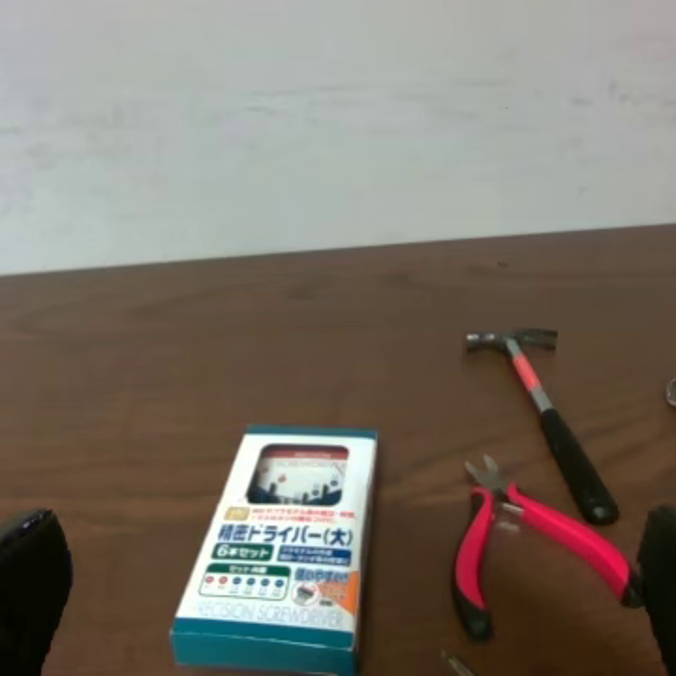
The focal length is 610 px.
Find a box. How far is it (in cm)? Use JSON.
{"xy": [269, 601], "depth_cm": 25.5}
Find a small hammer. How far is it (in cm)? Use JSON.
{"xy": [596, 504], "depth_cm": 30.5}
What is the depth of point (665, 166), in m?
0.599
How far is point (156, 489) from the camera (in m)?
0.345
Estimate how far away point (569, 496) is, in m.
0.324
